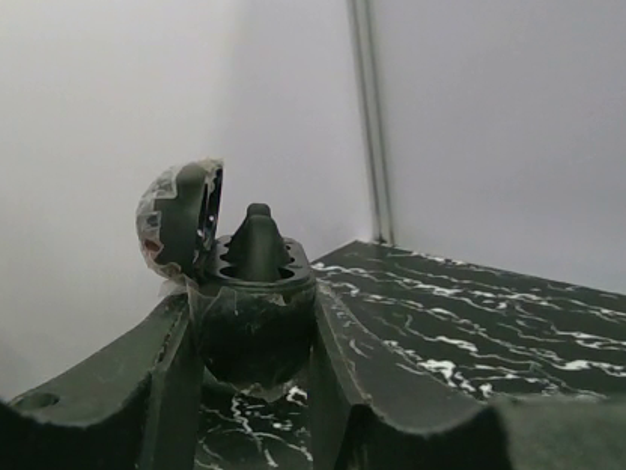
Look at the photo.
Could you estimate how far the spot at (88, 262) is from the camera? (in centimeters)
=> Its depth is about 73.5 centimeters.
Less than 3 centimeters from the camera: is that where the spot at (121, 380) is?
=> no
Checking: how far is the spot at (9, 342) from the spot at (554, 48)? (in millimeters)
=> roughly 790 millimeters
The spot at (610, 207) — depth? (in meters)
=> It's about 0.816 meters away.
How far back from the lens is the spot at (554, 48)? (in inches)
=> That's 31.3 inches.
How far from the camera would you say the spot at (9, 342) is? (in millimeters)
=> Roughly 681 millimeters.
